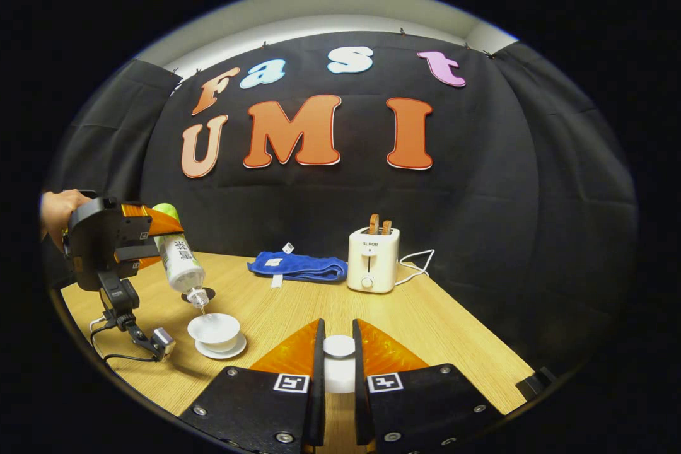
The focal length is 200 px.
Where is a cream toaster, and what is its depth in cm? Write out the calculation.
Position in the image: (373, 260)
Edge pixels: (348, 252), (397, 256)
Apparent span = √((397 − 348)² + (256 − 252)²) = 49 px
Actual span ≈ 12.4 cm
Depth = focal length × actual span / apparent span = 200 × 12.4 / 49 = 50.6 cm
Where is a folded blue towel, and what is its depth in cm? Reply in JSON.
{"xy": [299, 266], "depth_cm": 63.0}
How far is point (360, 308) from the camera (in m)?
0.415
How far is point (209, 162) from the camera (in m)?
0.694
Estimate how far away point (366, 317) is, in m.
0.375
